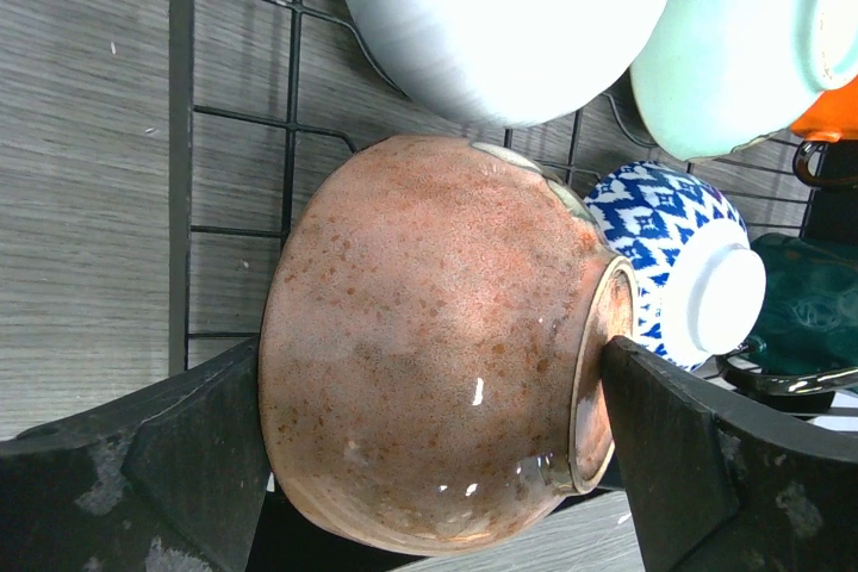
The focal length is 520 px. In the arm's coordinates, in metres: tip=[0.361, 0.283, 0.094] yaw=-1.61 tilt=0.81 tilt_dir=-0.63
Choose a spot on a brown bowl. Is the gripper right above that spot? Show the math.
Brown bowl: pixel (424, 334)
Where the gripper would land: (445, 345)
Gap right in the picture ≈ -0.023 m
Gap up in the picture ≈ 0.016 m
Picture right, in the arm's axes = (cos(yaw), sin(yaw)) = (cos(-1.61), sin(-1.61)) = (-0.039, -0.999)
Picture up, in the arm's axes = (-sin(yaw), cos(yaw)) = (0.999, -0.039)
Move = gap right × picture right + gap up × picture up = -0.023 × (-0.039, -0.999) + 0.016 × (0.999, -0.039) = (0.017, 0.022) m
New position = tip + move = (0.361, 0.283) + (0.017, 0.022) = (0.378, 0.305) m
Length of the move = √(0.017² + 0.022²) = 0.028 m
Lined up (within 0.02 m)? 0.028 ≥ 0.02, so no
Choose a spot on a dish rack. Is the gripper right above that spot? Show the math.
Dish rack: pixel (180, 179)
Where the gripper would land: (445, 345)
Gap right in the picture ≈ -0.060 m
Gap up in the picture ≈ 0.046 m
Picture right, in the arm's axes = (cos(yaw), sin(yaw)) = (cos(-1.61), sin(-1.61)) = (-0.039, -0.999)
Picture up, in the arm's axes = (-sin(yaw), cos(yaw)) = (0.999, -0.039)
Move = gap right × picture right + gap up × picture up = -0.060 × (-0.039, -0.999) + 0.046 × (0.999, -0.039) = (0.048, 0.058) m
New position = tip + move = (0.361, 0.283) + (0.048, 0.058) = (0.409, 0.341) m
Length of the move = √(0.048² + 0.058²) = 0.075 m
Lined up (within 0.02 m)? 0.075 ≥ 0.02, so no
